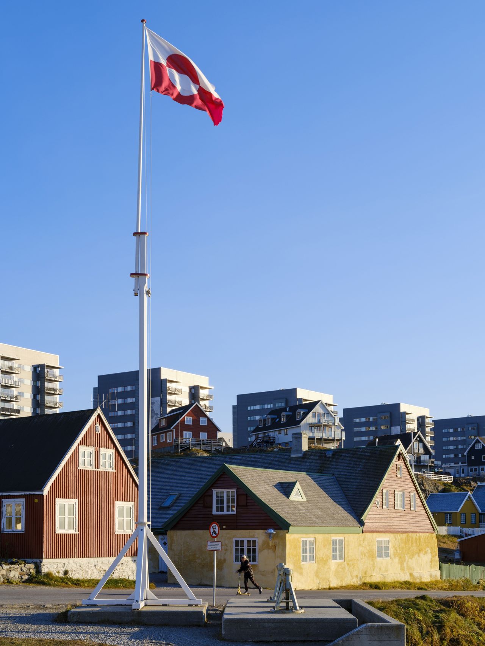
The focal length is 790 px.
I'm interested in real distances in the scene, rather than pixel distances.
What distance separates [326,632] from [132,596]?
5861 millimetres

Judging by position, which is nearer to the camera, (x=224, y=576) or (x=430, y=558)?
(x=224, y=576)

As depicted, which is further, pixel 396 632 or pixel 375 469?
pixel 375 469

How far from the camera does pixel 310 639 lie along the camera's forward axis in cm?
1909

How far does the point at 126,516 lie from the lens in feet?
127

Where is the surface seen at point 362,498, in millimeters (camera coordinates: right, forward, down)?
(6755, 44500, 9893)

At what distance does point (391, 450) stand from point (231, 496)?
12.6m

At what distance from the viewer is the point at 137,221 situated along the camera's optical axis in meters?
21.4

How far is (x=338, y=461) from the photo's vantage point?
48.7 m

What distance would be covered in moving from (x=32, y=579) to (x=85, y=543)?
11.7 feet

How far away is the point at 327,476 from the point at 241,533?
9.96 meters

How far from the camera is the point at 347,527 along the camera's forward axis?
41094 mm

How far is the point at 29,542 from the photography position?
3444 cm

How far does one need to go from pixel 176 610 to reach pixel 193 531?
67.1ft

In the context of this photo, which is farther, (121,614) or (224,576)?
(224,576)

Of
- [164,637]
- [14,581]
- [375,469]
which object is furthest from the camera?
[375,469]

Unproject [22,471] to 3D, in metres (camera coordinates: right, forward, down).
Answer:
(-10.04, 36.25, 6.79)

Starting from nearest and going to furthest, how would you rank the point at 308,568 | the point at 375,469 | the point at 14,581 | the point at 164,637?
1. the point at 164,637
2. the point at 14,581
3. the point at 308,568
4. the point at 375,469

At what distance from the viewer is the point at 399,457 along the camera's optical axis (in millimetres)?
48625

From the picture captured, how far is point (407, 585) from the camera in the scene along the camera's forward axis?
4238cm

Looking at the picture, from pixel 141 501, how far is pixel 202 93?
1088cm

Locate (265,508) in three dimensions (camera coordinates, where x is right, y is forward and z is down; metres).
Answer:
(1.11, 37.78, 8.87)

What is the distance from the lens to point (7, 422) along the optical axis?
40.5 m
